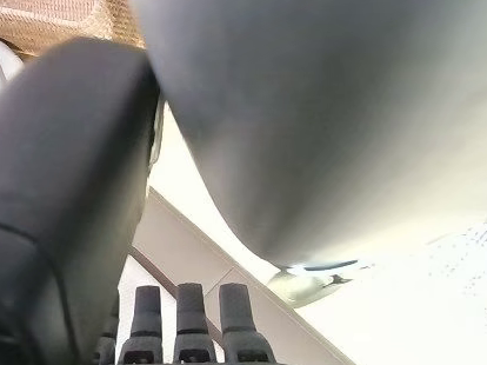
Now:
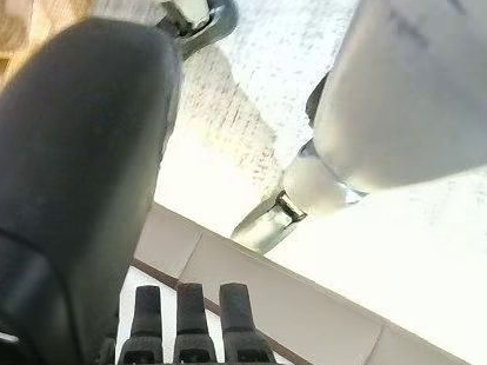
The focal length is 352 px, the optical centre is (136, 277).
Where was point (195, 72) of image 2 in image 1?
hidden
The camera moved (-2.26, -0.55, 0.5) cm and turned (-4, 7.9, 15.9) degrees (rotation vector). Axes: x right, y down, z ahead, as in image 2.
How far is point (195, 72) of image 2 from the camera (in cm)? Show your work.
Same point in image 1: hidden, so can't triangulate
Depth by eye ≈ 54.6 cm
